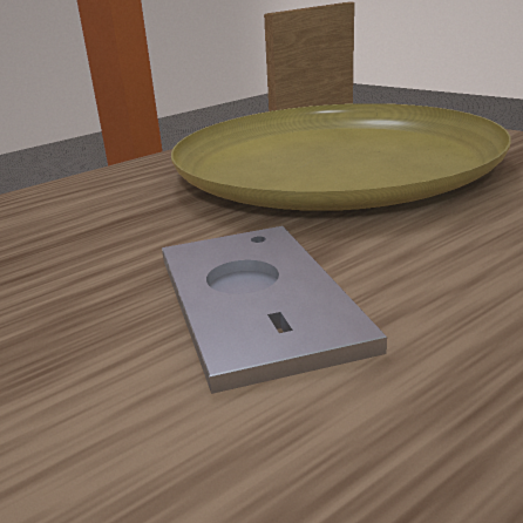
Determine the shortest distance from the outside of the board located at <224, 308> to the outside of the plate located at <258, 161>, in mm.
20mm.
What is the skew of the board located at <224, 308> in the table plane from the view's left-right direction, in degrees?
73°.
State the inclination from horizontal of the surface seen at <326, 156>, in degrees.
0°.
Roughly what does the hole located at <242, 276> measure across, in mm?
40mm.
